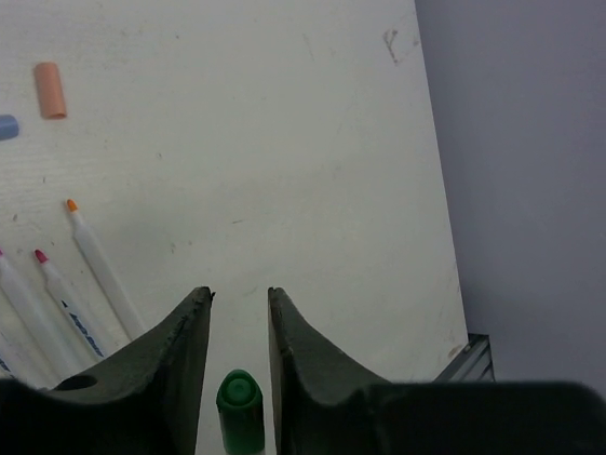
Q: How wide should I open the fingers to get around the green cap located at (240, 396), in millimeters?
A: 12mm
